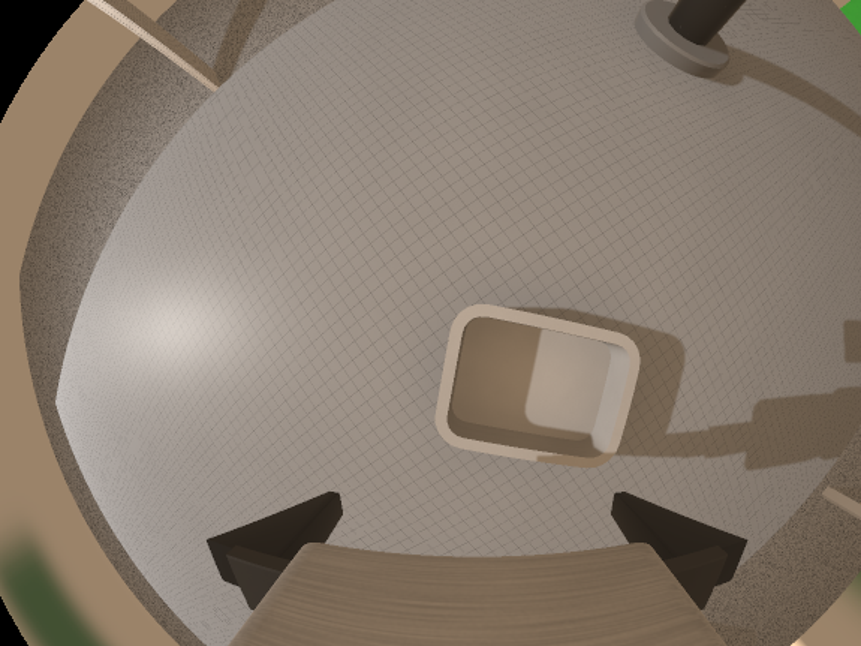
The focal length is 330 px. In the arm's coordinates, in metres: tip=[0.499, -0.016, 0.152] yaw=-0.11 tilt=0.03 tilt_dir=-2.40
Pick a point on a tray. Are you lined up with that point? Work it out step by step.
Tray: at (535, 387)
Where the gripper would land: (479, 436)
Gap right in the picture ≈ 0.032 m
Gap up in the picture ≈ 0.032 m
Picture right, in the arm's axes = (cos(yaw), sin(yaw)) = (cos(-0.11), sin(-0.11)) = (0.994, -0.110)
Picture up, in the arm's axes = (-sin(yaw), cos(yaw)) = (0.110, 0.994)
Move = gap right × picture right + gap up × picture up = 0.032 × (0.994, -0.110) + 0.032 × (0.110, 0.994) = (0.035, 0.028) m
New position = tip + move = (0.499, -0.016) + (0.035, 0.028) = (0.534, 0.012) m
Distance to move = √(0.035² + 0.028²) = 0.045 m
Lined up (within 0.02 m)? 0.045 ≥ 0.02, so no
